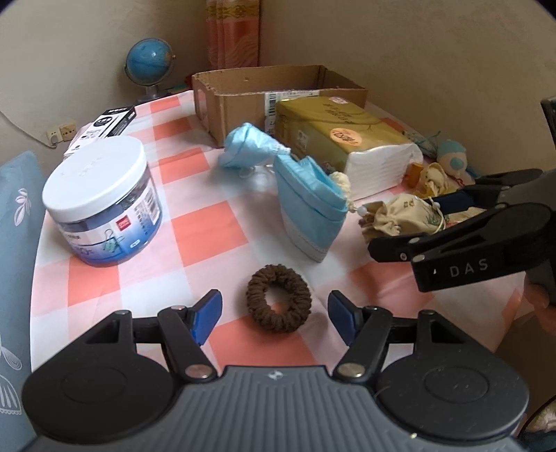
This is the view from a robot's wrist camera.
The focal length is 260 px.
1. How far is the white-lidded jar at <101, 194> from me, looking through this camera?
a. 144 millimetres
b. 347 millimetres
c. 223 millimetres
a. 144 millimetres
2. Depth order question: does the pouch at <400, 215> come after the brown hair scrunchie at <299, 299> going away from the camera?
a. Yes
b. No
a. Yes
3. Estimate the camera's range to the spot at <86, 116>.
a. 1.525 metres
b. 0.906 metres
b. 0.906 metres
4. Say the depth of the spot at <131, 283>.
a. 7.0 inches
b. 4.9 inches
a. 7.0 inches
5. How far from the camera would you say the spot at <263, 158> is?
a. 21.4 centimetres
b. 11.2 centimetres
a. 21.4 centimetres
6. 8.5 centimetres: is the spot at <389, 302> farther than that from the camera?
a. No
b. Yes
b. Yes
